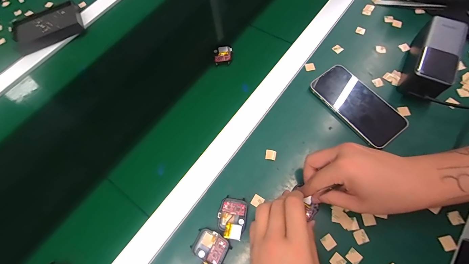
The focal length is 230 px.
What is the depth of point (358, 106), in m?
0.36
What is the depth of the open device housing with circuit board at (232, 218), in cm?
31.3
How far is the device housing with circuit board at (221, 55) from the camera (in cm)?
43.6
